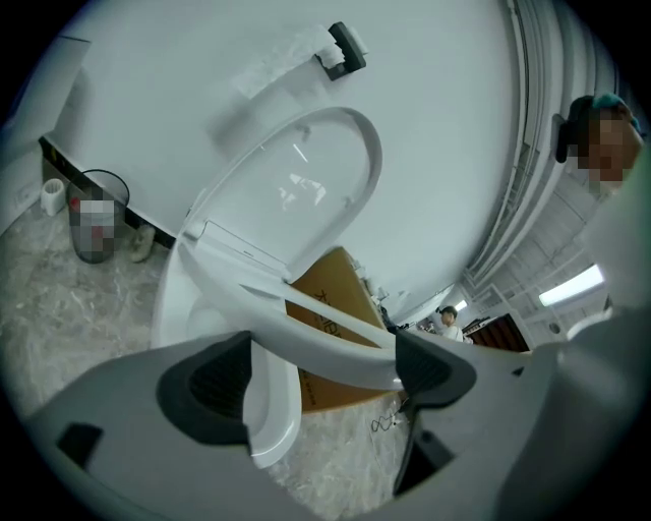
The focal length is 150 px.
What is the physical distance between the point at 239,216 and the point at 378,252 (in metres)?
1.006

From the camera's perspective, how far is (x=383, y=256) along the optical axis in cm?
120.1

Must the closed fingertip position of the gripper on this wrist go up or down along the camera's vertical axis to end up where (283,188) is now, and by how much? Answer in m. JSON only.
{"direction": "up", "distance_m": 0.239}

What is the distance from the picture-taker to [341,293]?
0.783 m

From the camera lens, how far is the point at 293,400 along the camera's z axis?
285mm

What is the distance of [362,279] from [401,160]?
73.7cm

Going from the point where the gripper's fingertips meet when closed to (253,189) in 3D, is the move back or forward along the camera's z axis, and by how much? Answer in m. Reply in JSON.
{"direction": "forward", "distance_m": 0.225}

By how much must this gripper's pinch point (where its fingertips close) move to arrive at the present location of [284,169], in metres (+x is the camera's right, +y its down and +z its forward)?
(-0.109, -0.276, 0.228)

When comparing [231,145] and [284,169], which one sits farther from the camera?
[231,145]

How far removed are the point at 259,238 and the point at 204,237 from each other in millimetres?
155

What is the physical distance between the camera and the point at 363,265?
3.929 ft

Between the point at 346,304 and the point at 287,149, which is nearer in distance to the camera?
the point at 287,149

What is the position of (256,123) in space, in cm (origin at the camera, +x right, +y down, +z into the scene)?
(-22.6, -45.1, 38.2)

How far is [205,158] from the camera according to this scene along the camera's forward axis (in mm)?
392

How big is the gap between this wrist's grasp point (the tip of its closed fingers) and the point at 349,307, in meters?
0.650

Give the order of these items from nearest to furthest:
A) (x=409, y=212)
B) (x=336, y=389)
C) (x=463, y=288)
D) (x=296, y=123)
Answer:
(x=296, y=123) < (x=336, y=389) < (x=409, y=212) < (x=463, y=288)

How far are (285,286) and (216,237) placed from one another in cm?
26.5

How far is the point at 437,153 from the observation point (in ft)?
2.079

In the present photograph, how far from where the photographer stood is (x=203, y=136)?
1.129 ft

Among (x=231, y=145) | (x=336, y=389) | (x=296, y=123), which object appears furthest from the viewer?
(x=336, y=389)

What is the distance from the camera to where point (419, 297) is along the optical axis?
2.720 m

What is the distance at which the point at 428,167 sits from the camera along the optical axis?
69.4 centimetres

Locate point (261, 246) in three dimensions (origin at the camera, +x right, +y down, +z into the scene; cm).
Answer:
(-19.6, -4.1, 45.4)

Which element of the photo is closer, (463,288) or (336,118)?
(336,118)

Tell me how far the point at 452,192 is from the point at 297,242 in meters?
1.184

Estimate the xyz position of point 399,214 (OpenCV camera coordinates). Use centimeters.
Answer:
(46.9, -29.3, 90.3)

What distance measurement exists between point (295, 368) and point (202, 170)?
0.703 meters
